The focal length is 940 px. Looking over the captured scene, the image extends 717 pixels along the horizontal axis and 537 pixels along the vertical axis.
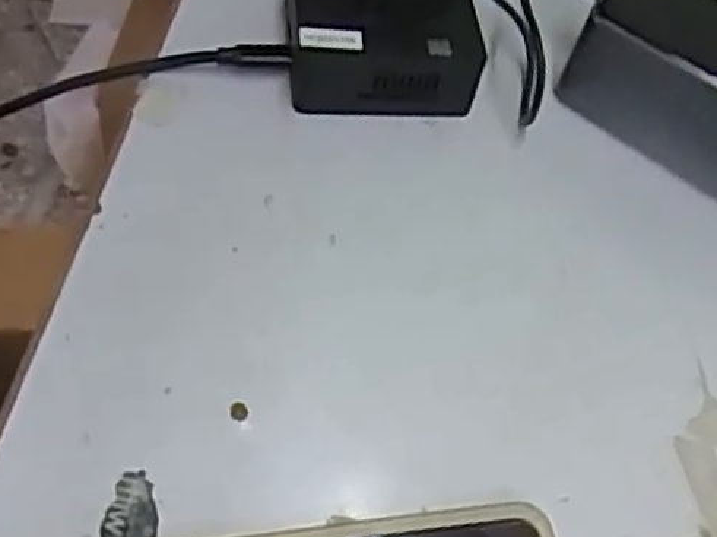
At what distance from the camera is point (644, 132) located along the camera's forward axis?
1.326ft

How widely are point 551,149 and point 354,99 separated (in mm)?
88

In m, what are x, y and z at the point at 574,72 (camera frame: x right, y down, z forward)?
(0.093, -0.085, 0.411)

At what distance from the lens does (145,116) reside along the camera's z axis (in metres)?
0.387

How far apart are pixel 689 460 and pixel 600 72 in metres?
0.164

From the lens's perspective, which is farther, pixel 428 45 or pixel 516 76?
pixel 516 76

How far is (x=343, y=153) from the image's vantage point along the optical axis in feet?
1.284

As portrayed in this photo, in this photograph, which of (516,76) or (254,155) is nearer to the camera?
(254,155)

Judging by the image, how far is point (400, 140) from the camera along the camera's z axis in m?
0.399

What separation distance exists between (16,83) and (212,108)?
1.186m

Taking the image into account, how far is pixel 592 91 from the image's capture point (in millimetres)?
407

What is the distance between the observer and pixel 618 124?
0.407m

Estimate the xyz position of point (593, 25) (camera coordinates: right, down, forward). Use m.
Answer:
(0.097, -0.101, 0.394)

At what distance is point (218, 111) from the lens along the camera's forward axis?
1.286 feet

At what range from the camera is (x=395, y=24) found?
1.267ft

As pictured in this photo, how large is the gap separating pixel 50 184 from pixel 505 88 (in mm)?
994

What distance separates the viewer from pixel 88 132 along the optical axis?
1.174m

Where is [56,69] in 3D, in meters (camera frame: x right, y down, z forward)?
(-0.472, -0.312, 1.430)

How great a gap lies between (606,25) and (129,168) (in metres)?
0.203

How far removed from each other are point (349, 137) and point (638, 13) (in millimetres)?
131
